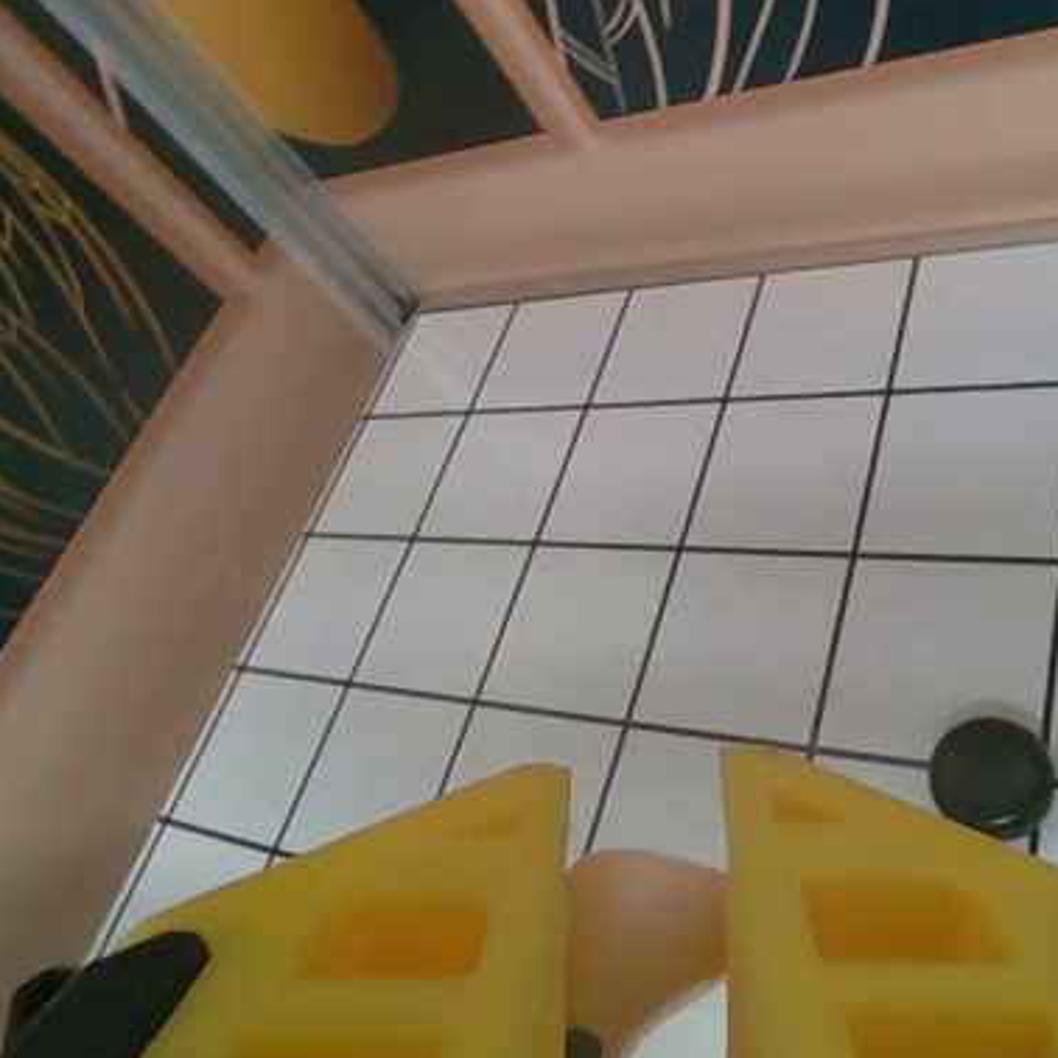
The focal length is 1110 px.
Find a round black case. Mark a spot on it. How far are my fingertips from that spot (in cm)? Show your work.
Where the fingertips would meet: pixel (645, 817), depth: about 9.3 cm
Round black case: pixel (995, 773), depth: about 43.5 cm
Forward = object depth - fingertip depth = 43.5 - 9.3 = 34.2 cm
Right of the fingertips: about 14.6 cm
Down from the fingertips: about 11.0 cm
Distance = sqrt(forward^2 + right^2 + down^2) = sqrt(34.2^2 + 14.6^2 + 11.0^2) = 38.8 cm
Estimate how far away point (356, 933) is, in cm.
7.1
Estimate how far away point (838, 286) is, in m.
0.67
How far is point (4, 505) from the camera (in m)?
0.67
